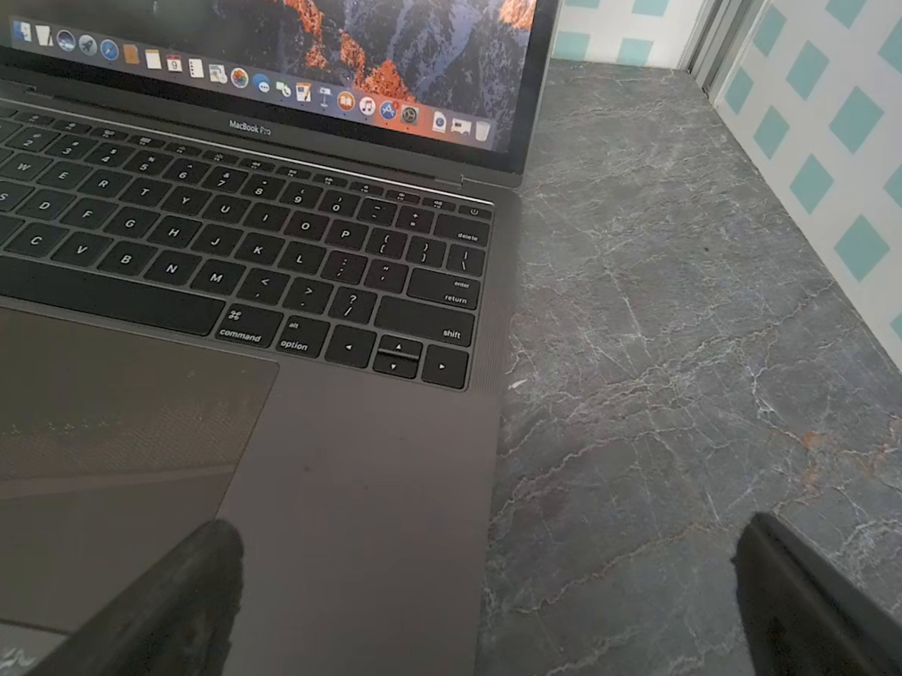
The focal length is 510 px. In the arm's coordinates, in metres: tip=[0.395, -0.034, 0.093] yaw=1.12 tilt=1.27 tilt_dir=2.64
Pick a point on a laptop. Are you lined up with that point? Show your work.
Laptop: at (139, 291)
Spot straight below the gripper: (449, 662)
Error right in the image ≈ -0.136 m
Error up in the image ≈ 0.112 m
Image right, in the arm's axes = (cos(yaw), sin(yaw)) = (cos(1.12), sin(1.12)) = (0.436, 0.900)
Image up, in the arm's axes = (-sin(yaw), cos(yaw)) = (-0.900, 0.436)
Move = error right × image right + error up × image up = -0.136 × (0.436, 0.900) + 0.112 × (-0.900, 0.436) = (-0.160, -0.074) m
Target = tip + move = (0.395, -0.034) + (-0.160, -0.074) = (0.235, -0.108) m
Distance to move = √((-0.160)² + (-0.074)²) = 0.176 m
Lined up (within 0.02 m)? 0.176 ≥ 0.02, so no
